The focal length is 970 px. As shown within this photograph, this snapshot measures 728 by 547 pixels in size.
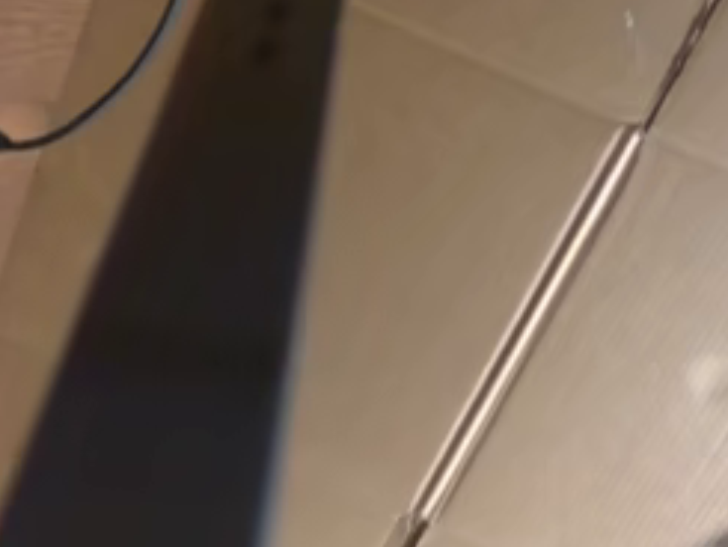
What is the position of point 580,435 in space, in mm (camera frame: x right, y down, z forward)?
(183, 141, 866)

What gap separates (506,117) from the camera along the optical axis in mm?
797

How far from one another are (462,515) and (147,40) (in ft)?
1.627

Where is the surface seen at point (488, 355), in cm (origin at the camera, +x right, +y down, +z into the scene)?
(10.2, 7.1, 84.6)

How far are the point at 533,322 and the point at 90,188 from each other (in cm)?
39.0

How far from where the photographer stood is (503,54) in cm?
78.6

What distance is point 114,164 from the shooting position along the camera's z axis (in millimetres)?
801

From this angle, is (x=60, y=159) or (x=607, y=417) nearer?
(x=60, y=159)

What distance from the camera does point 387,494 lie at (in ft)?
2.878

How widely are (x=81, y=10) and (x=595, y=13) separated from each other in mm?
395

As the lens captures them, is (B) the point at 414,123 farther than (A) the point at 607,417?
No

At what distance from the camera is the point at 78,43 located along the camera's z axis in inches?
30.35

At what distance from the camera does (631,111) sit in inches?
31.46

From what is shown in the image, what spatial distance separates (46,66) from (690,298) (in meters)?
0.548

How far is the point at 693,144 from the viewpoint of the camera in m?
0.807

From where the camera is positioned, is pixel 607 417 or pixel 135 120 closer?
pixel 135 120

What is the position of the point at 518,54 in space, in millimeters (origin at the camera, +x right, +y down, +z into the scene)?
(115, -168, 786)

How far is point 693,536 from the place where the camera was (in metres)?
0.890

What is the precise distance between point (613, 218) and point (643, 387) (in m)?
0.150

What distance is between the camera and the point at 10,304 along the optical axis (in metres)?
0.830

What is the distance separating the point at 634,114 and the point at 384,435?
33.3 centimetres
